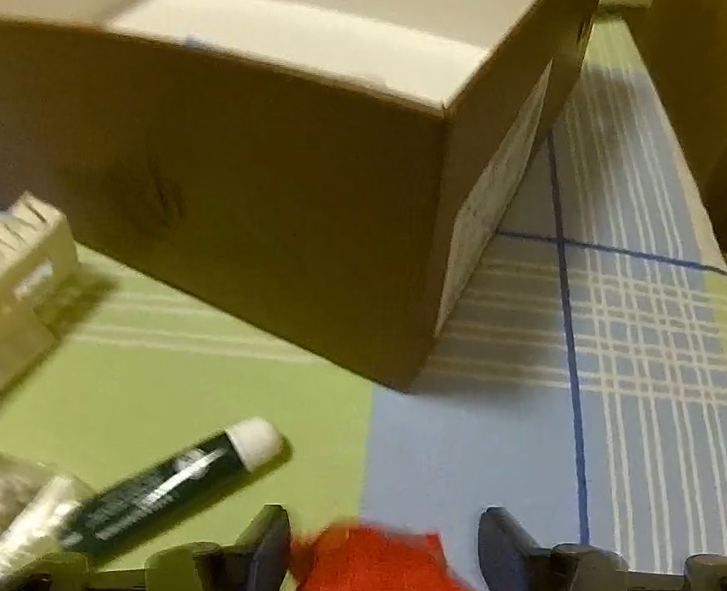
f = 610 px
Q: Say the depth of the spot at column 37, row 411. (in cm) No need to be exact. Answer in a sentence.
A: The spot at column 37, row 411 appears at a camera distance of 21 cm.
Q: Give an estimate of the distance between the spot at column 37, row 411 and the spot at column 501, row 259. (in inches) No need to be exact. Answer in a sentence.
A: The segment joining the spot at column 37, row 411 and the spot at column 501, row 259 has a length of 8 in.
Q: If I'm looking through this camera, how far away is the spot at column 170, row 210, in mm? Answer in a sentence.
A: The z-distance from the camera to the spot at column 170, row 210 is 201 mm.
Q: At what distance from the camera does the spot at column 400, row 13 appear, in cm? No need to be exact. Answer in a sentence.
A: The spot at column 400, row 13 sits 37 cm from the camera.
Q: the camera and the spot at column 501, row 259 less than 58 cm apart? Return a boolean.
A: True
